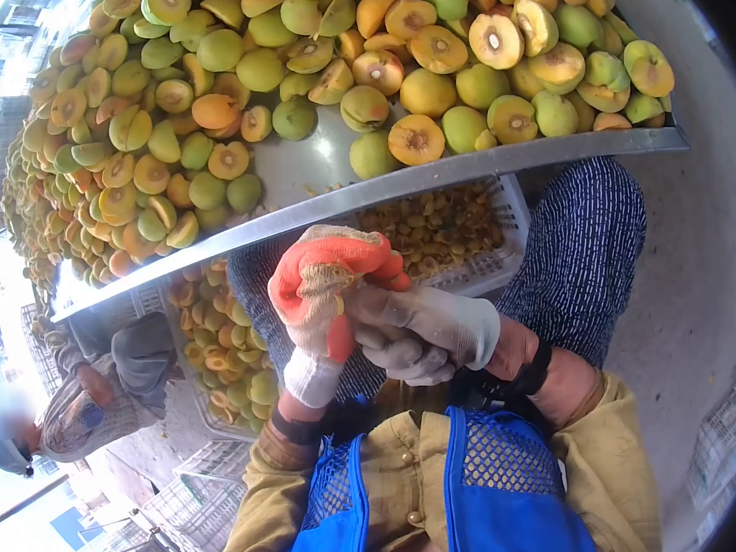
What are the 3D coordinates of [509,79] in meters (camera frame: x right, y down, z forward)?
(0.164, -0.213, 0.253)

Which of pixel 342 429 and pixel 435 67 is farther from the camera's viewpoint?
pixel 342 429

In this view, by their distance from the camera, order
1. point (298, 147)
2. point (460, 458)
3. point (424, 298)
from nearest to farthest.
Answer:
1. point (460, 458)
2. point (424, 298)
3. point (298, 147)

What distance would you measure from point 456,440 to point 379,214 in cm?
56.6

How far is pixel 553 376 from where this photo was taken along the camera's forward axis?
244 mm

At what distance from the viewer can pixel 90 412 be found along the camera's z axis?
1.566 ft

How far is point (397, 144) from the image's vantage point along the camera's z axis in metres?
0.295

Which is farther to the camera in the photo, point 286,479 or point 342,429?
point 342,429

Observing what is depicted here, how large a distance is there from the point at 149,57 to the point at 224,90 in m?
0.120

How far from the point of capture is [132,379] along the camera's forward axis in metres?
0.561

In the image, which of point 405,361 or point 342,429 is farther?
point 342,429

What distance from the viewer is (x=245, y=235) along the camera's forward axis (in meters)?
0.343

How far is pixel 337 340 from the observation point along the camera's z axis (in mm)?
248

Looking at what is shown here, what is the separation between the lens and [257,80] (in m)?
0.288

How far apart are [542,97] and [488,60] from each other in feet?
0.216

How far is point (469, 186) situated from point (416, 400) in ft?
1.552

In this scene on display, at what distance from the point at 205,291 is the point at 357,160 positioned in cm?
52.5

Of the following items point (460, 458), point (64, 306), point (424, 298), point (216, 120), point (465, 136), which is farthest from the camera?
point (64, 306)

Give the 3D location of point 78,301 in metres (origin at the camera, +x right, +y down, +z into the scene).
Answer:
(-0.884, 0.073, 0.601)

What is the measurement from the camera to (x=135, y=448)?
55.81 inches

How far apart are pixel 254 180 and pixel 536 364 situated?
39.7 centimetres

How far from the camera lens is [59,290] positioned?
27.40 inches

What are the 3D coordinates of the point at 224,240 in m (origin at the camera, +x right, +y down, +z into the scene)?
(-0.183, -0.046, 0.354)
